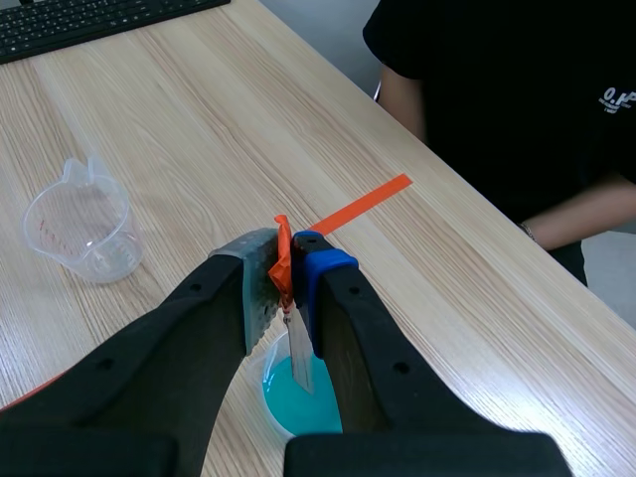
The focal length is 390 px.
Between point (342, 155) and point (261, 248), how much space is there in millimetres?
446

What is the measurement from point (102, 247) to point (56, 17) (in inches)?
20.49

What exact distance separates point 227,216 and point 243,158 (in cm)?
9.5

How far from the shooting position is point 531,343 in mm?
423

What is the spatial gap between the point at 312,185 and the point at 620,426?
0.426 meters

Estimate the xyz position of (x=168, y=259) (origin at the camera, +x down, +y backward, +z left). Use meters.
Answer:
(0.027, -0.443, 0.178)

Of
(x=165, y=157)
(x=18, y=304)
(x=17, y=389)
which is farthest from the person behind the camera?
(x=165, y=157)

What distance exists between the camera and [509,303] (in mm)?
446

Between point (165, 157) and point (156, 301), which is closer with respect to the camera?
point (156, 301)

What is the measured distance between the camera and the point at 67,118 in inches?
21.25

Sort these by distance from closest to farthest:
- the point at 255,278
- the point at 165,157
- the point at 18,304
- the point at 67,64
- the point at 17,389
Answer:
the point at 255,278
the point at 17,389
the point at 18,304
the point at 165,157
the point at 67,64

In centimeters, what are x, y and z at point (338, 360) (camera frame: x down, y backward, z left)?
(2.8, -8.8, -0.3)

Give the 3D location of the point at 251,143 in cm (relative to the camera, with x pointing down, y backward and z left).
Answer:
(-12.9, -54.3, 10.1)

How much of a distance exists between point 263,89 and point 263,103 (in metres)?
0.031

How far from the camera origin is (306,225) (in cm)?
48.0

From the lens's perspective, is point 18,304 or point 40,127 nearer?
point 18,304

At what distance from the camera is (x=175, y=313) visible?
0.077m

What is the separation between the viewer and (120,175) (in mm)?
498

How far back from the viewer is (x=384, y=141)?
1.840 feet

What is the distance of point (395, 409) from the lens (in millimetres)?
57

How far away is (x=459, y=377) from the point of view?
40.0 cm

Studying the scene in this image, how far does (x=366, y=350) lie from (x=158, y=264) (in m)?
0.418

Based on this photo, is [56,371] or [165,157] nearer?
[56,371]
